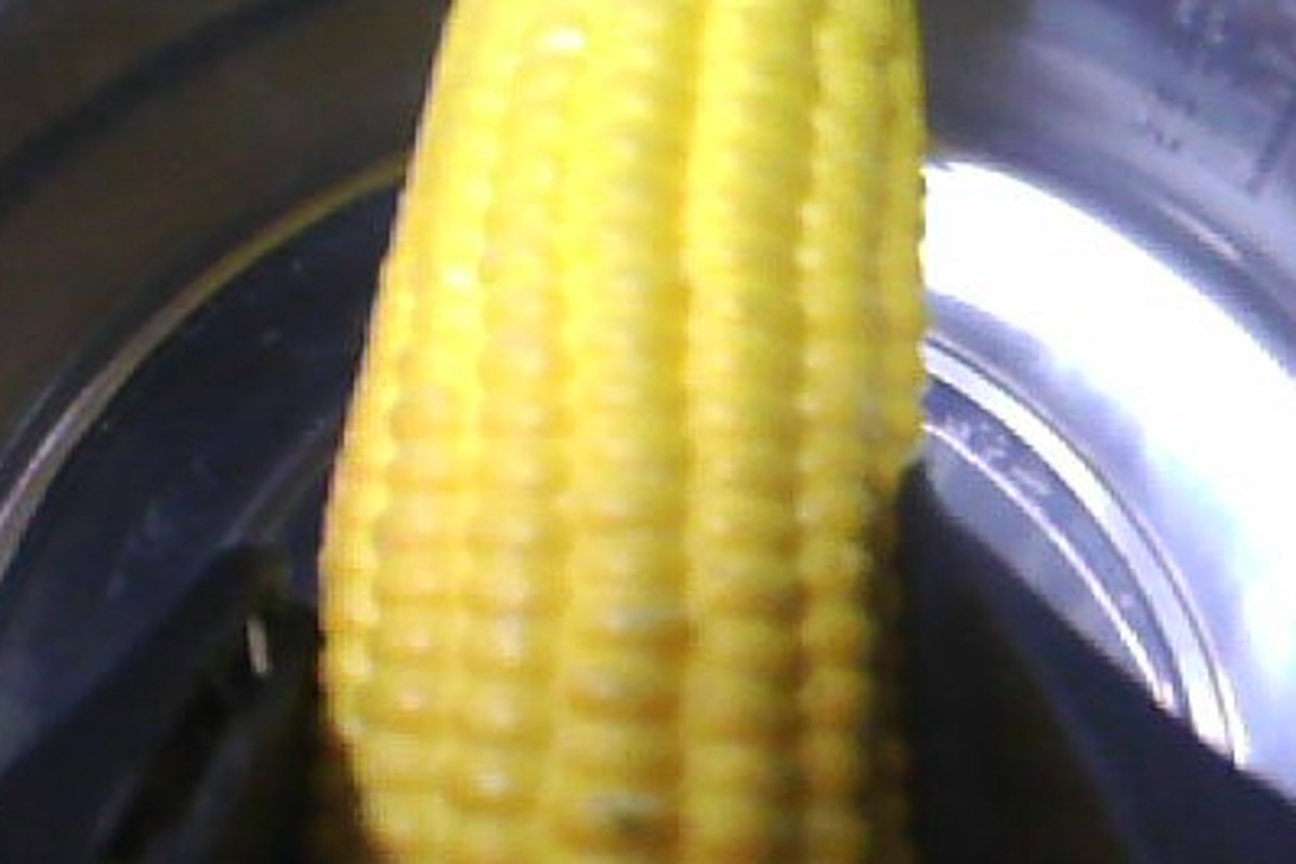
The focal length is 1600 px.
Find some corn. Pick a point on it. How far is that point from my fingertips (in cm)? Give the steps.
Where the fingertips would meet: pixel (607, 657), depth ≈ 11.7 cm
Corn: pixel (609, 790), depth ≈ 9.3 cm
Forward = object depth - fingertip depth = 9.3 - 11.7 = -2.4 cm
Right of the fingertips ≈ 0.0 cm
Down from the fingertips ≈ 0.1 cm
Distance = √(forward² + right² + down²) = √((-2.4)² + 0.0² + 0.1²) = 2.4 cm
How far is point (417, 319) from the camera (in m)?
0.110
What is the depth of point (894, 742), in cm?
10.4
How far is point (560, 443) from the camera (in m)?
0.100
